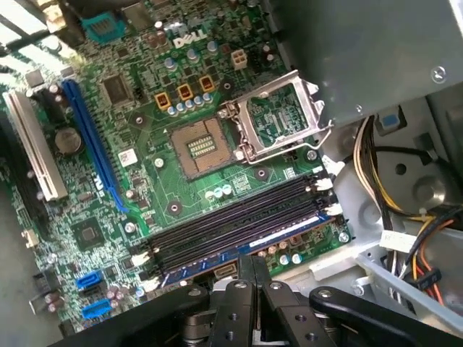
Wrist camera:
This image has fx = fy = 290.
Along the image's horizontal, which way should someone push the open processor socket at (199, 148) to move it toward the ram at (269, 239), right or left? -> Right.
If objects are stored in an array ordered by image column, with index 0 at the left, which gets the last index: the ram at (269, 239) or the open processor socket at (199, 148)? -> The ram.
